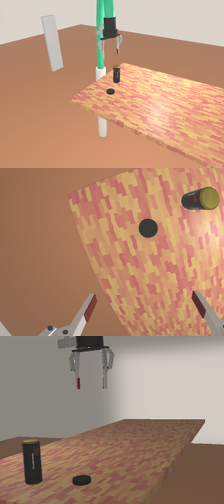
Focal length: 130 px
**Question:** What's the front-to-back distance from pixel [213, 174] to pixel [220, 268], relative to the camera?
**Answer:** 0.091 metres

**Question:** Could you estimate how far the can @ [201, 199] is from the camera?
**Answer:** 0.210 metres

**Question:** Depth reading at the cap @ [148, 228]?
**Answer:** 0.364 metres

